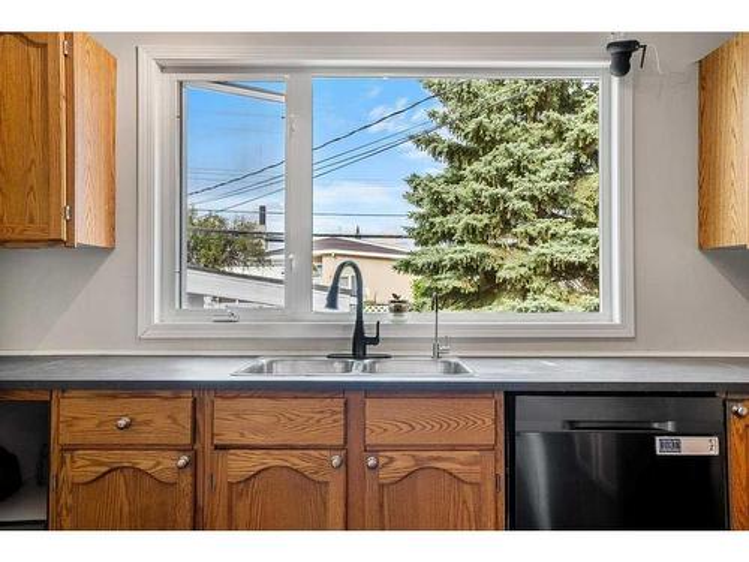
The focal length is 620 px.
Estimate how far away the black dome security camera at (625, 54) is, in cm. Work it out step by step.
Opposite edges: (605, 48), (647, 48)
Real span ~ 15.5 cm
Apparent span = 647 - 605 = 42 px
Depth = focal length * real span / apparent span = 620 * 15.5 / 42 = 228.8 cm
